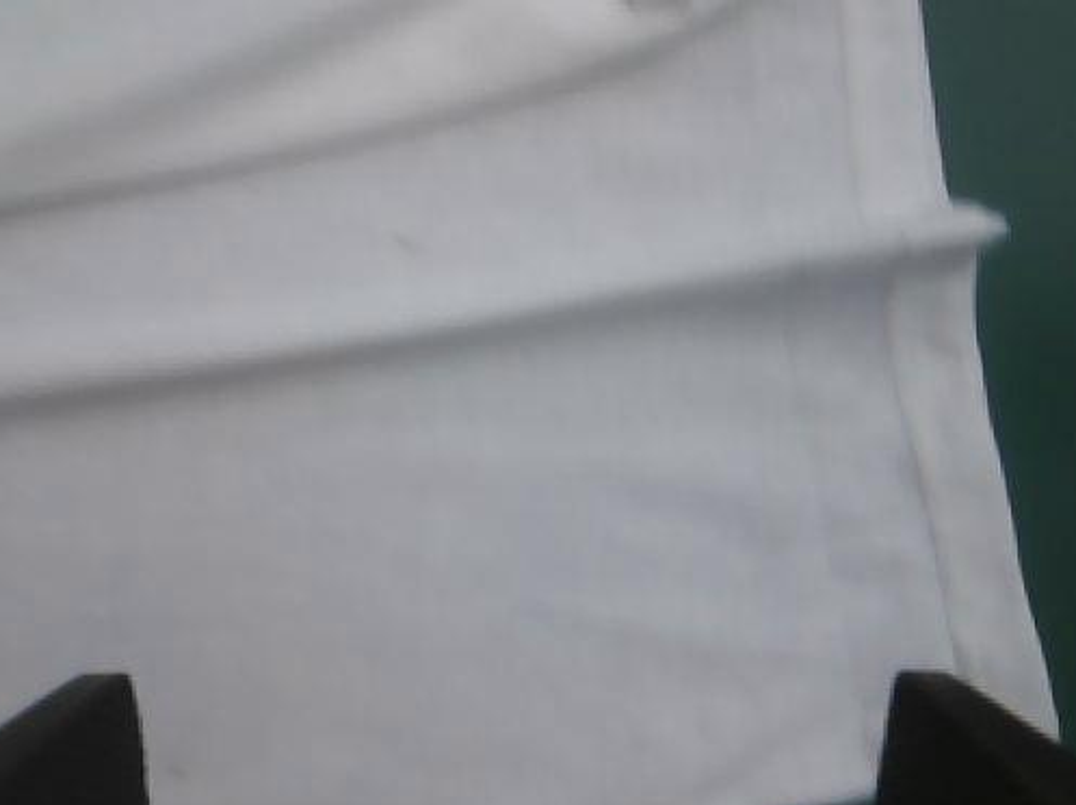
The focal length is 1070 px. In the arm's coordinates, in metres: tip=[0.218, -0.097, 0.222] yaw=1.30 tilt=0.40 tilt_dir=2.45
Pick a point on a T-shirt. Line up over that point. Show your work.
T-shirt: pixel (477, 542)
Going straight down, the gripper lands at: (418, 594)
Offset right in the picture ≈ 0.015 m
Offset up in the picture ≈ 0.013 m
Picture right, in the arm's axes = (cos(yaw), sin(yaw)) = (cos(1.30), sin(1.30)) = (0.267, 0.964)
Picture up, in the arm's axes = (-sin(yaw), cos(yaw)) = (-0.964, 0.267)
Move = offset right * picture right + offset up * picture up = 0.015 * (0.267, 0.964) + 0.013 * (-0.964, 0.267) = (-0.009, 0.018) m
Target = tip + move = (0.218, -0.097) + (-0.009, 0.018) = (0.209, -0.079) m
Length of the move = sqrt((-0.009)^2 + 0.018^2) = 0.02012 m
Lined up before the move (within 0.02 m)? 0.02012 >= 0.02, so no
